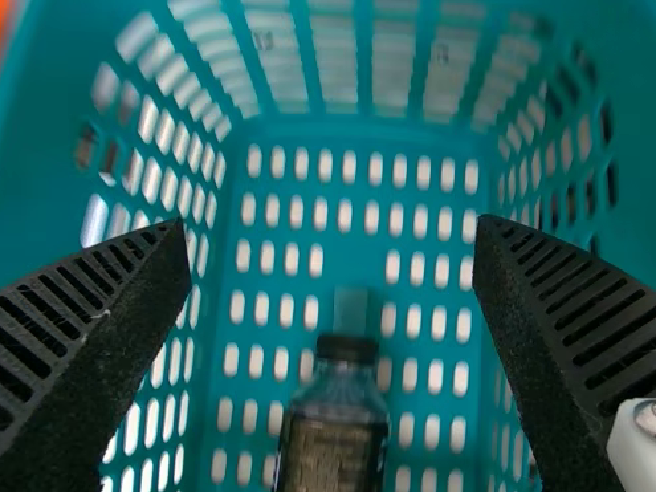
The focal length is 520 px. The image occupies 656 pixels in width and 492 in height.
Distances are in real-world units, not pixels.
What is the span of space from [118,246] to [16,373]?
4.0 centimetres

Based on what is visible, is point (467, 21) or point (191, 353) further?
point (191, 353)

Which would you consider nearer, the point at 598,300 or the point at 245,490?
the point at 598,300

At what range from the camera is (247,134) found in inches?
15.37

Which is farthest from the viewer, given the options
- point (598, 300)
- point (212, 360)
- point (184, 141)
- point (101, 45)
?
point (212, 360)

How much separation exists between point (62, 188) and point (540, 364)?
20.8 cm

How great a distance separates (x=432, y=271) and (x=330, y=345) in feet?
0.328

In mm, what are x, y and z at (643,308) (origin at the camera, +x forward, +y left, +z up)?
(89, -57, -11)

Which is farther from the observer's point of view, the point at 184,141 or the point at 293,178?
the point at 293,178

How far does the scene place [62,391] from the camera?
0.086 meters

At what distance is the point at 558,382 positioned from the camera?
82mm

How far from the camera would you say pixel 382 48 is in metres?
0.280

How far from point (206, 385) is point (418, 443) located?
0.154m

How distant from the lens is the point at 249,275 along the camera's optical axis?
383 mm

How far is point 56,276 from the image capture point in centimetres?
10.6

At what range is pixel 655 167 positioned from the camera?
18.6 centimetres

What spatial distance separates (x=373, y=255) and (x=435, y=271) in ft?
0.153

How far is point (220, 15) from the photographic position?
10.43 inches

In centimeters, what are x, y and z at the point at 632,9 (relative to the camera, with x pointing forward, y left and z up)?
(19.0, -11.9, 9.2)

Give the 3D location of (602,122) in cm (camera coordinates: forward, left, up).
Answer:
(22.3, -12.4, 5.6)

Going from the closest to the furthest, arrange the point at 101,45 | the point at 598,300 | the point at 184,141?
1. the point at 598,300
2. the point at 101,45
3. the point at 184,141

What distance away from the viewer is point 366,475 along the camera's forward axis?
29.5cm

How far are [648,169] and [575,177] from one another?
0.059m
